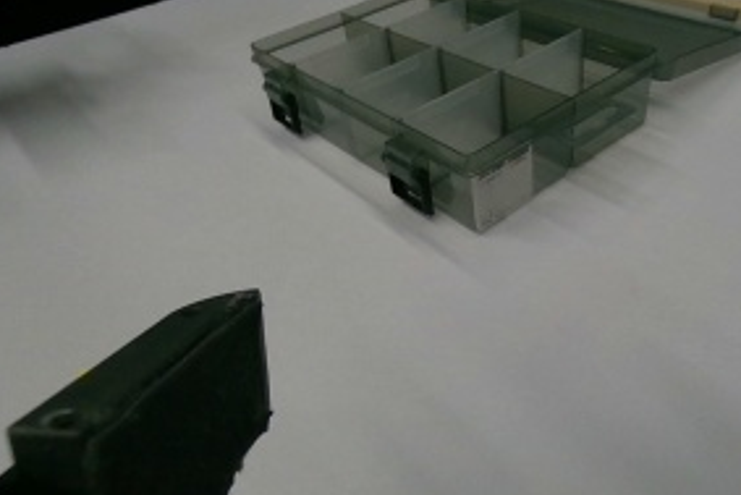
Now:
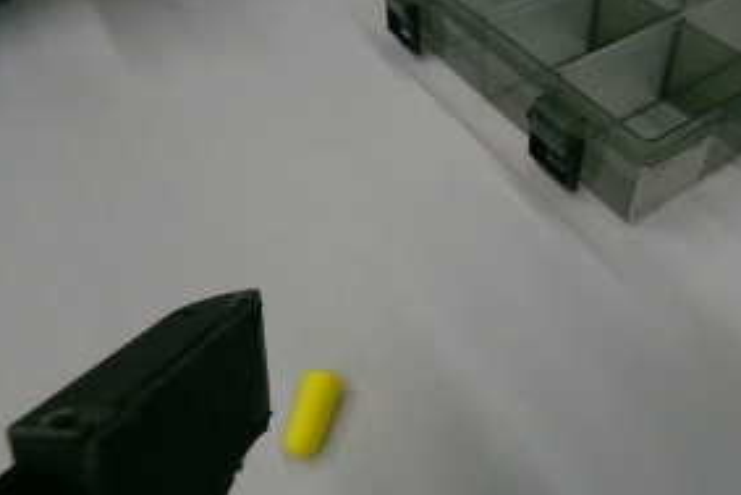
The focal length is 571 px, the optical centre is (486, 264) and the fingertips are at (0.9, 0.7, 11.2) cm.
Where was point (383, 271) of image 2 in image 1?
[272, 303]
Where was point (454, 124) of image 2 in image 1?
[332, 183]
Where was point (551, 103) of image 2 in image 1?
[397, 144]
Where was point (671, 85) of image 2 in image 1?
[510, 125]
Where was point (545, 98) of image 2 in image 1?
[393, 141]
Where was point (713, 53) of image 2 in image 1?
[541, 98]
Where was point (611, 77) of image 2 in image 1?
[452, 121]
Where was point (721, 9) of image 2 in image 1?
[536, 62]
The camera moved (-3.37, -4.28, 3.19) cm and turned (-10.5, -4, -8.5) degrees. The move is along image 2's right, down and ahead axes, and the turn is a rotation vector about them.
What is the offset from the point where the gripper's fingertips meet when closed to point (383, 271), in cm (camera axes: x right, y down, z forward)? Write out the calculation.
In image 1: (272, 303)
Lens distortion: small
Without the rotation = (272, 303) rotated by (10.5, 4, 8.5) degrees = (319, 170)
Disparity in y = 170 − 271 = -101 px
Pixels from centre = 170 − 264 = -94 px
Depth = (focal length × move down − pixels from centre × move ahead) ÷ disparity = (571 × (-4.28) − (-94) × 3.19) ÷ (-101) = (-2443.88 − (-299.86)) ÷ (-101) = -2144.02 ÷ (-101) = 21.2 cm
Right of the camera = (x − centre x) × depth ÷ focal length = (383 − 486) × 21.2 ÷ 571 = -3.8 cm
Down from the camera = (y − centre y) × depth ÷ focal length = (271 − 264) × 21.2 ÷ 571 = 0.3 cm
From the fingertips = (right, down, depth) − fingertips = (-3.8, 0.3, 21.2) − (0.9, 0.7, 11.2) = (-4.7, -0.4, 10.0) cm
Is that point where the fingertips would close? no
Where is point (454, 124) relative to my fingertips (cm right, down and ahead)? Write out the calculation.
In image 1: (332, 183)
Lens distortion: small
Without the rotation = (332, 183) rotated by (10.5, 4, 8.5) degrees = (390, 55)
Disparity in y = 55 − 124 = -69 px
Pixels from centre = 55 − 264 = -209 px
Depth = (focal length × move down − pixels from centre × move ahead) ÷ disparity = (571 × (-4.28) − (-209) × 3.19) ÷ (-69) = (-2443.88 − (-666.71)) ÷ (-69) = -1777.17 ÷ (-69) = 25.8 cm
Right of the camera = (x − centre x) × depth ÷ focal length = (454 − 486) × 25.8 ÷ 571 = -1.4 cm
Down from the camera = (y − centre y) × depth ÷ focal length = (124 − 264) × 25.8 ÷ 571 = -6.3 cm
From the fingertips = (right, down, depth) − fingertips = (-1.4, -6.3, 25.8) − (0.9, 0.7, 11.2) = (-2.3, -7.0, 14.6) cm
Is that point where the fingertips would close? no
